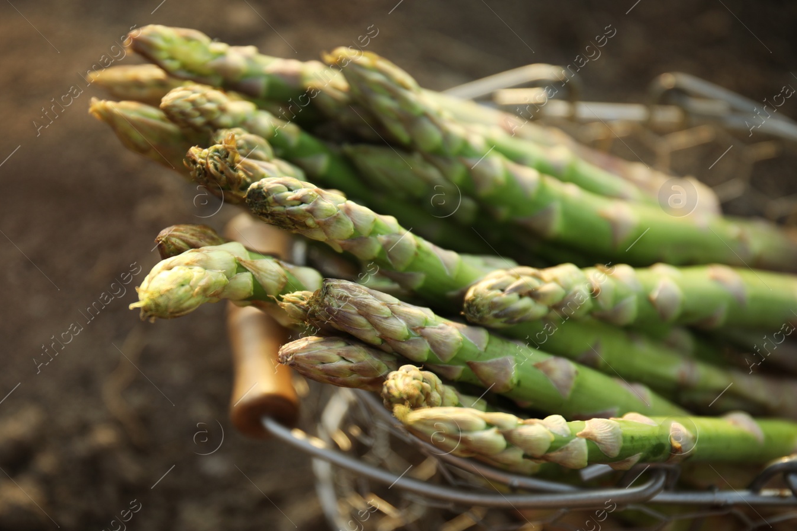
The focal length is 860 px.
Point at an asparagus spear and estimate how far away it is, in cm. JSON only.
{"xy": [335, 96], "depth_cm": 30.4}
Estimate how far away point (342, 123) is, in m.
0.31
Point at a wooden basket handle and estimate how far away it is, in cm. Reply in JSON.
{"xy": [259, 345], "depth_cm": 30.0}
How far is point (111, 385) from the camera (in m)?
0.42
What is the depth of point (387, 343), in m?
0.26
